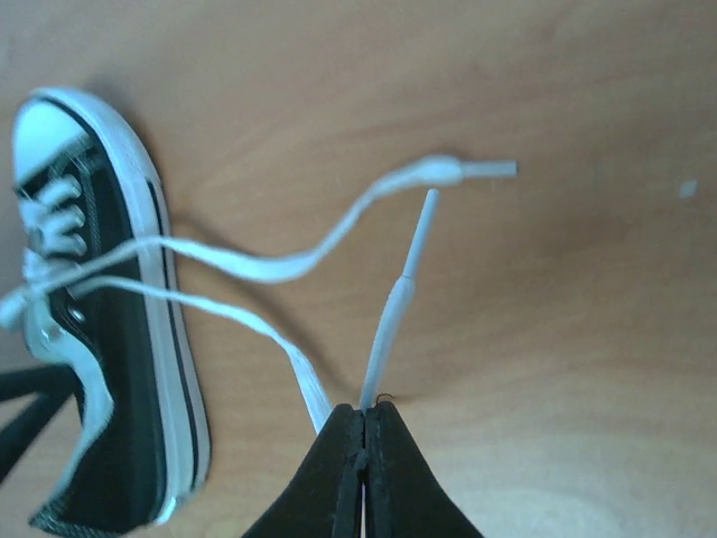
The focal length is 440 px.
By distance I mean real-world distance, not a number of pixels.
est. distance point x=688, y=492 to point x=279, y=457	15.5 centimetres
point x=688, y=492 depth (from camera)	12.6 centimetres
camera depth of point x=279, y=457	20.3 centimetres
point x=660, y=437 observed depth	13.0 centimetres
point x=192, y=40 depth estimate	24.3 centimetres
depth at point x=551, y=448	14.5 centimetres
